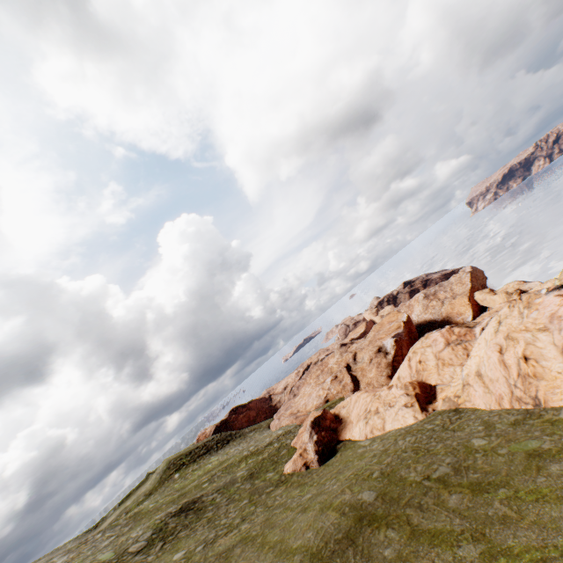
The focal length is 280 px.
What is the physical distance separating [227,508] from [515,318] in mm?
28257

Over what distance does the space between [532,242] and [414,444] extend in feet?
290

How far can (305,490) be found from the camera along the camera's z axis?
72.0 feet

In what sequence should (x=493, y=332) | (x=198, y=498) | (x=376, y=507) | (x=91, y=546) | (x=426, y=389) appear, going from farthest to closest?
(x=91, y=546) > (x=198, y=498) > (x=426, y=389) > (x=493, y=332) > (x=376, y=507)

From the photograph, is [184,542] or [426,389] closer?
[184,542]

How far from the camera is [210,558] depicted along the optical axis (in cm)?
1755

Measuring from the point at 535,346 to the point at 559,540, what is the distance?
12.6 metres

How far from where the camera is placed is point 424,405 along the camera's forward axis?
82.2ft

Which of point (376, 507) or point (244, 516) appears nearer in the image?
point (376, 507)

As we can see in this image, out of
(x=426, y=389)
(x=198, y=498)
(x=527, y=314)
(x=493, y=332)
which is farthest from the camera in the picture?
(x=198, y=498)

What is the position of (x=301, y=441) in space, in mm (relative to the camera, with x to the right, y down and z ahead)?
(2470, 19922, 35125)

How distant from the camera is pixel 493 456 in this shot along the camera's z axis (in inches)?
564

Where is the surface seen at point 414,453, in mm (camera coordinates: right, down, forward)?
(8514, 10987, 17984)

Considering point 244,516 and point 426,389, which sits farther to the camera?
point 426,389

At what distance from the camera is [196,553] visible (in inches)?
748

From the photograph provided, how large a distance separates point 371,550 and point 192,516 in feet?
68.5

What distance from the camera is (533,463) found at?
41.7ft

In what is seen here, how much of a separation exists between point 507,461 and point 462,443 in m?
3.36

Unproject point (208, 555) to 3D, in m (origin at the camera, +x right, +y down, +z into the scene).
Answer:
(-4.71, 17.57, 18.05)

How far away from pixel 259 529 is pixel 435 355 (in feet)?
80.0

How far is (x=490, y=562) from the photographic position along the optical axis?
9.20 metres

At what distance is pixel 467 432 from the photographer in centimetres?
1789

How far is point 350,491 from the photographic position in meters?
16.5
